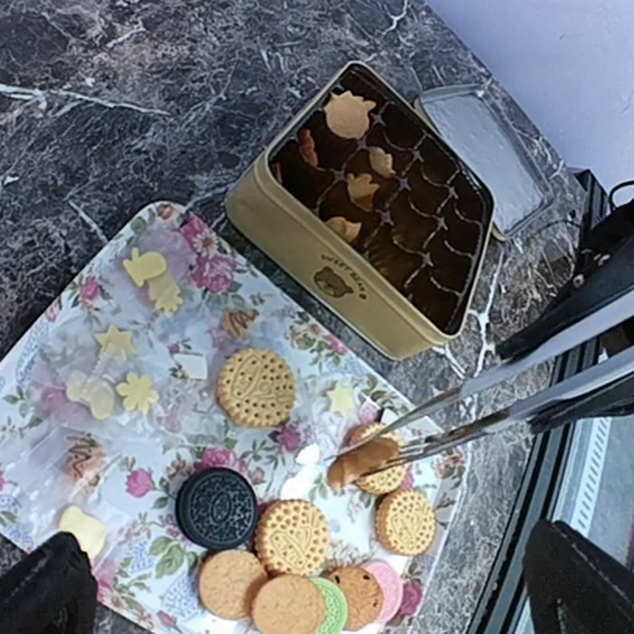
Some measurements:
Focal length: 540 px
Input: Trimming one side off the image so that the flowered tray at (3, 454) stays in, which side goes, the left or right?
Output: right
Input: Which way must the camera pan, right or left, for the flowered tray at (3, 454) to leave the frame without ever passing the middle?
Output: right
